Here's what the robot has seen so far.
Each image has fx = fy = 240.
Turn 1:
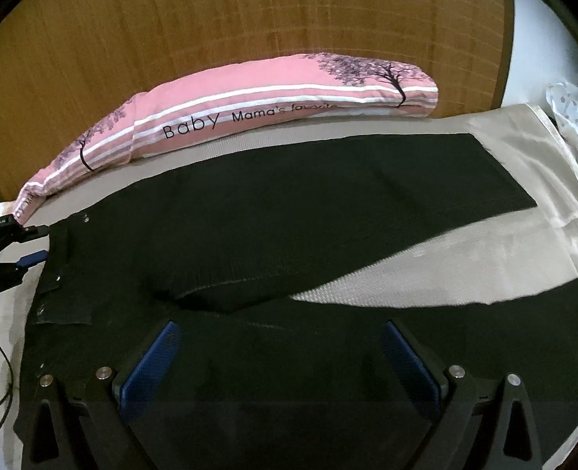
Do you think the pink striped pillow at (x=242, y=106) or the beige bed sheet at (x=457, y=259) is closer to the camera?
beige bed sheet
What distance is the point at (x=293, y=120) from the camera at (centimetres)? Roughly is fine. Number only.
38
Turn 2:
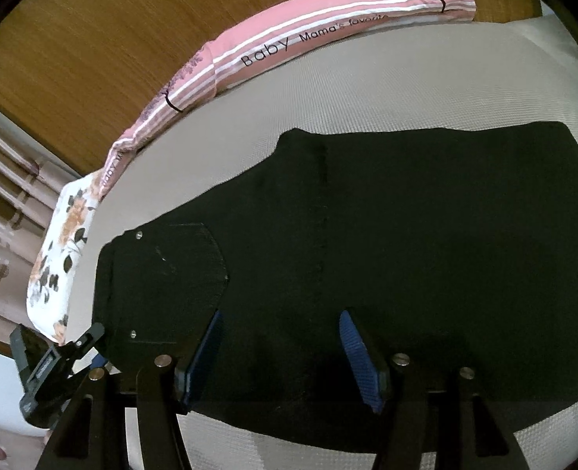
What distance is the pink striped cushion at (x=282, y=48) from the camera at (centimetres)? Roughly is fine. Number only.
34
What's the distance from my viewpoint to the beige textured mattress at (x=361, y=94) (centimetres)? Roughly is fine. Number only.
23
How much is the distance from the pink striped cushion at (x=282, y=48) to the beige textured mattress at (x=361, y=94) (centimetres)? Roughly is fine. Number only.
22
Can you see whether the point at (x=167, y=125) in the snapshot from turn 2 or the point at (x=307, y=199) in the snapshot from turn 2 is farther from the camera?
point at (x=167, y=125) in the snapshot from turn 2
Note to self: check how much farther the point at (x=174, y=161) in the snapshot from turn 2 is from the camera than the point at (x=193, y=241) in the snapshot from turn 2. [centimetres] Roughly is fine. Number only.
17
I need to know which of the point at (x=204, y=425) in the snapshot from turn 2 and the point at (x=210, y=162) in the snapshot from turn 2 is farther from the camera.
point at (x=210, y=162) in the snapshot from turn 2
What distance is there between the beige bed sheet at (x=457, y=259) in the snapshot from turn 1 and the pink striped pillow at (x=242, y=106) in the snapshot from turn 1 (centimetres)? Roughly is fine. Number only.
34
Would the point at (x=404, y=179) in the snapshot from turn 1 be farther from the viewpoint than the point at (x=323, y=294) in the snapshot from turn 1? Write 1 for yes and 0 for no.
1
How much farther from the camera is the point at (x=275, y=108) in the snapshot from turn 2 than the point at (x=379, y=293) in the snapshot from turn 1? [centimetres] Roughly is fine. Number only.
12
